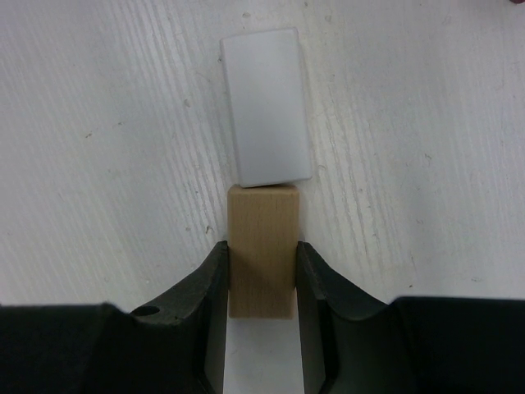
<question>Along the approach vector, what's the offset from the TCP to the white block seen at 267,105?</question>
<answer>1.1 in.</answer>
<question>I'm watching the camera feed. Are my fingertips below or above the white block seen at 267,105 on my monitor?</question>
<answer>Below.</answer>
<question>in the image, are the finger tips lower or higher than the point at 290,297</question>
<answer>Higher.</answer>
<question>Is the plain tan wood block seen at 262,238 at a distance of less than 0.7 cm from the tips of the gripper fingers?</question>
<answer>No.</answer>
